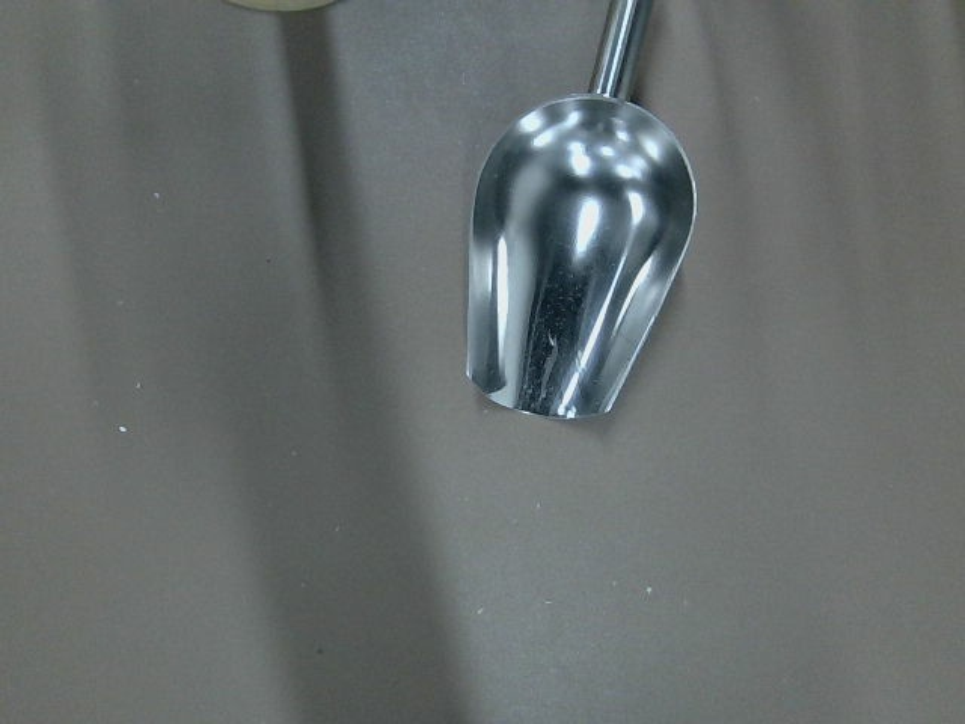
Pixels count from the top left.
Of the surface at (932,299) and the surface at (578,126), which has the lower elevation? It's the surface at (932,299).
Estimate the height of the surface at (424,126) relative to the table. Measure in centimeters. Its height is 0.0 centimetres.
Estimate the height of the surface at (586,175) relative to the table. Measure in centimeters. Its height is 2.6 centimetres.
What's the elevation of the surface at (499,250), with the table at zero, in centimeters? It's 2.4 centimetres up.
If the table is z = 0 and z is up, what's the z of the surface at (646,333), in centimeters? Its height is 1.7 centimetres.
